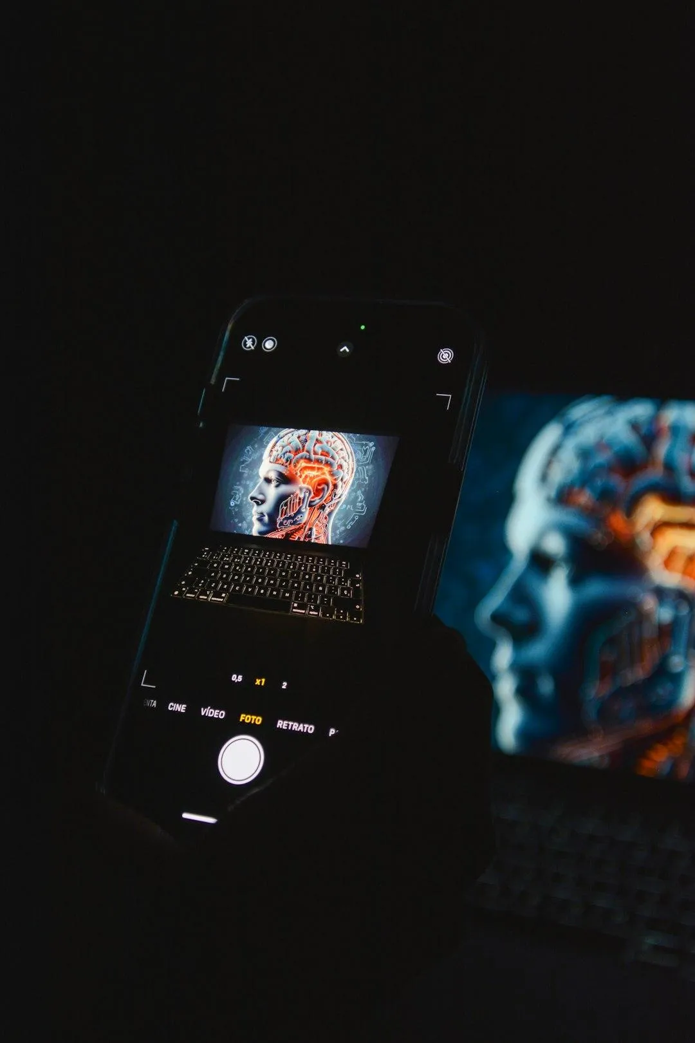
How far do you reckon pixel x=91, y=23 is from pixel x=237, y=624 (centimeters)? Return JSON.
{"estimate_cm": 17.5}
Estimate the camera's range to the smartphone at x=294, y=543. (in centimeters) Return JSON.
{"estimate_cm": 26.8}
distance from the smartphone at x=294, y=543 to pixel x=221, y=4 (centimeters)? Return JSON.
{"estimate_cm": 17.3}
